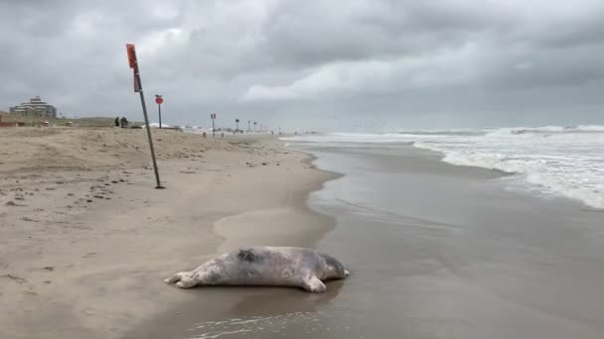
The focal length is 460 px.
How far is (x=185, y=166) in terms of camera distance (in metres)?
17.8

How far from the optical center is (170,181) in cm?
1338

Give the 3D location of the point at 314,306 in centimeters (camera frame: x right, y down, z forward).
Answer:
(13, 148, 495)

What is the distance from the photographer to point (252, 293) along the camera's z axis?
5273mm

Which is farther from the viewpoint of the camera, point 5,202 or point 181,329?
point 5,202

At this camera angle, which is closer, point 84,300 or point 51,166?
point 84,300

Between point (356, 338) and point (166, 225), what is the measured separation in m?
4.84

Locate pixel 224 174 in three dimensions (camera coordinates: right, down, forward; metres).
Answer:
(-2.78, 0.19, 16.39)

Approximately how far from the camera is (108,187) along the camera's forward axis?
423 inches

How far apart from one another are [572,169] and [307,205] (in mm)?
10631

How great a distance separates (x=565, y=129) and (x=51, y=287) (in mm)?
82844

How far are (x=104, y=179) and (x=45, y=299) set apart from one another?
765 centimetres

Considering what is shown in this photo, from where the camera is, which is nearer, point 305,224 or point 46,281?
point 46,281

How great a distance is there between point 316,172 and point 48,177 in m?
9.88

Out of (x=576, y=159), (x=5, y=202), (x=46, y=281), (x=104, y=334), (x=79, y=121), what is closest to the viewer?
(x=104, y=334)

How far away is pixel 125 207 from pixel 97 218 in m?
1.17

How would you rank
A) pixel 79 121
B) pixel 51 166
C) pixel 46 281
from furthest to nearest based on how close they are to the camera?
pixel 79 121, pixel 51 166, pixel 46 281

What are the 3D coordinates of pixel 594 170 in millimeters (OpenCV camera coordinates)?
(9903, 50, 15578)

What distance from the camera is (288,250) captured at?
5.86m

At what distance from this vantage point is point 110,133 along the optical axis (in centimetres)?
2200

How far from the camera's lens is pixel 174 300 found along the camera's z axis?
196 inches

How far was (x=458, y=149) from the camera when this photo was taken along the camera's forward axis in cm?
3288

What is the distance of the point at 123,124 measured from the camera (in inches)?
1554
